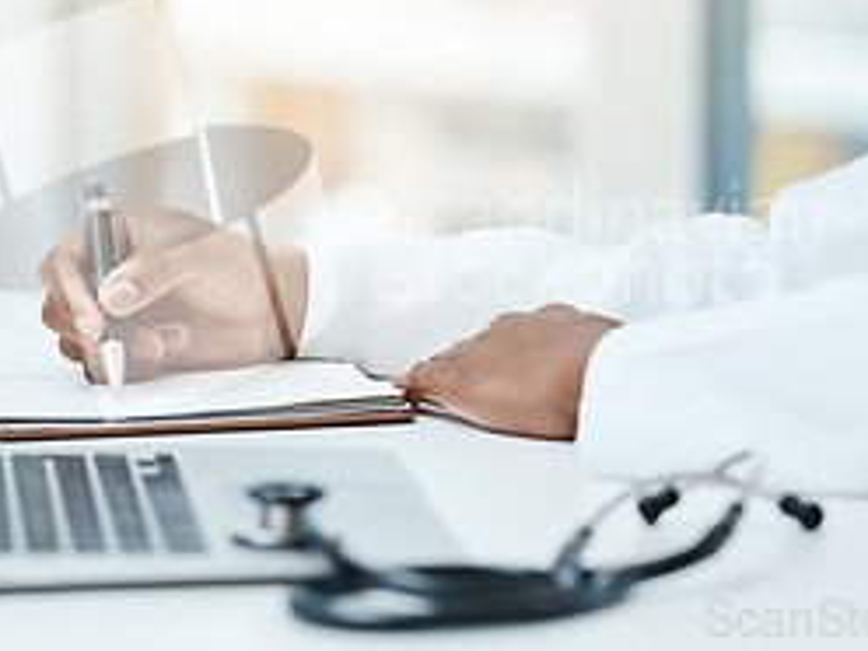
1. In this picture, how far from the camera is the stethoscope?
Approximately 1.20 metres.
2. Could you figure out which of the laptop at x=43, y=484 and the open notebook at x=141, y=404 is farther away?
The open notebook.
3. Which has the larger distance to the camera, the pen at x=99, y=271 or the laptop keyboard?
The pen.
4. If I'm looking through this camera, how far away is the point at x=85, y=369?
Approximately 1.67 metres.
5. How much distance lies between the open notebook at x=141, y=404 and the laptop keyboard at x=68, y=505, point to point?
Approximately 0.25 metres.
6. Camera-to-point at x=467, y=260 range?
Approximately 1.84 metres.
